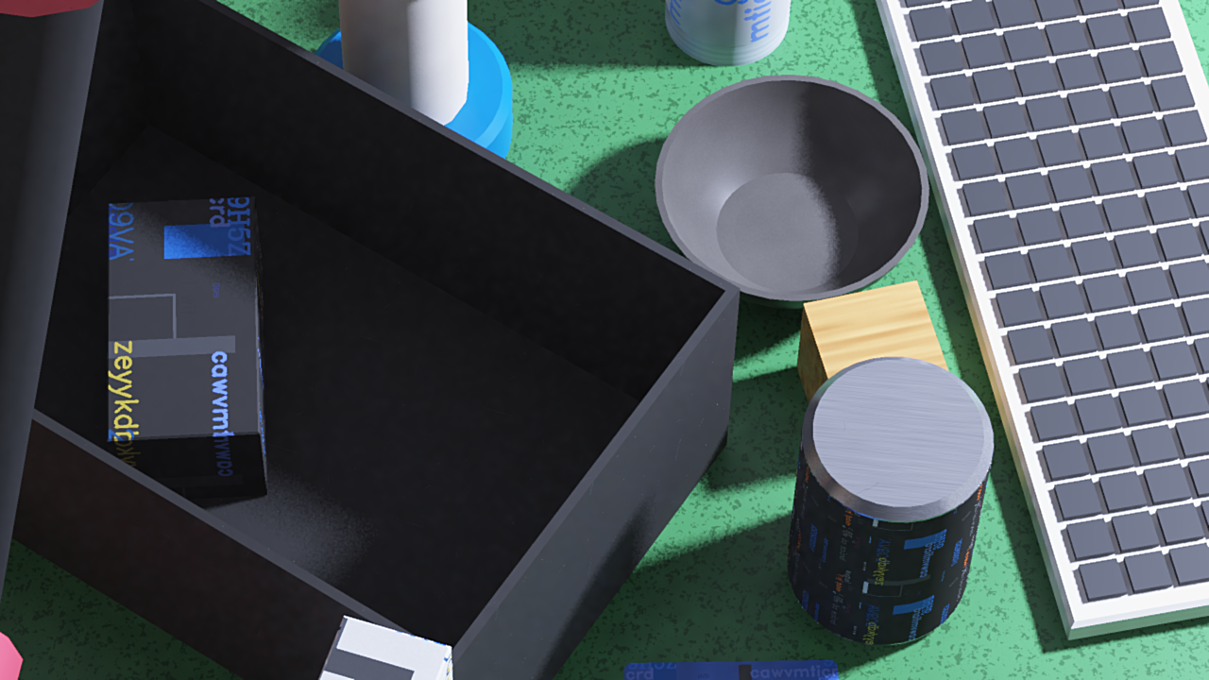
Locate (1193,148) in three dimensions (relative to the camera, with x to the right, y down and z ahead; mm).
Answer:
(255, -83, 1661)

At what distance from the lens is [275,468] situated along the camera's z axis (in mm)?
1584

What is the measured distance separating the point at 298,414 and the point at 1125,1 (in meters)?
0.41

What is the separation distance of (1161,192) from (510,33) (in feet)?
0.97

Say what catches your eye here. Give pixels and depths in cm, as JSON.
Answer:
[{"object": "can", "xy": [888, 500], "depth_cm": 145.8}]

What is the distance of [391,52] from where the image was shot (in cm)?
158.5

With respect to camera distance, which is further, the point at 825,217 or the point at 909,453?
the point at 825,217

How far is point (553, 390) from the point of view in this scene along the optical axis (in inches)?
63.25

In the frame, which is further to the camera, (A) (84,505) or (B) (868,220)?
(B) (868,220)

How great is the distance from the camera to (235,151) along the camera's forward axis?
1647mm

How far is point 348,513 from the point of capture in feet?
5.16

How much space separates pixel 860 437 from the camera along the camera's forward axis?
57.96 inches

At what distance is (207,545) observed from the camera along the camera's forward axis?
1.45 m

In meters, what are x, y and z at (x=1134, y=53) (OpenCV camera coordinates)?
(0.234, -0.127, 1.691)

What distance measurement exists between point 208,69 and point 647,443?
0.873ft

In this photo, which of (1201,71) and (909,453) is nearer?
(909,453)

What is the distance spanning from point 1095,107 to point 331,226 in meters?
0.34

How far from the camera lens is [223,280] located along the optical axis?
5.158 ft
